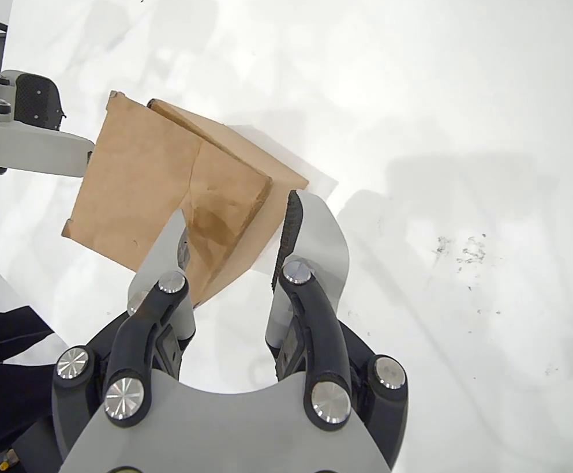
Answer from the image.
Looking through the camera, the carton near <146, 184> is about 0.12m away.
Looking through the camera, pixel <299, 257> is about 0.10m away.
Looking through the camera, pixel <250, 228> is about 0.13m away.
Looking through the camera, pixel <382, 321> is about 0.19m away.
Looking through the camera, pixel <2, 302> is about 1.71m away.
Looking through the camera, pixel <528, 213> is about 0.15m away.
